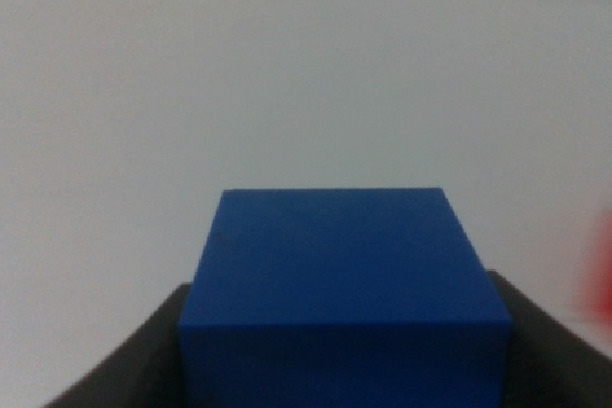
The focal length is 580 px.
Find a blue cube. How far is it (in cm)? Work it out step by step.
Position in the image: (344, 312)
Edges: (188, 297), (498, 297)
Size in the image = 498 - 188 = 310 px
Actual size ≈ 5.4 cm
Distance from the camera = focal length × actual size / size in the image = 580 × 5.4 / 310 = 10.1 cm
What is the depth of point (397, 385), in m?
0.10
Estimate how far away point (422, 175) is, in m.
0.27
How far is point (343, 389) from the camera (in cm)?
10.0
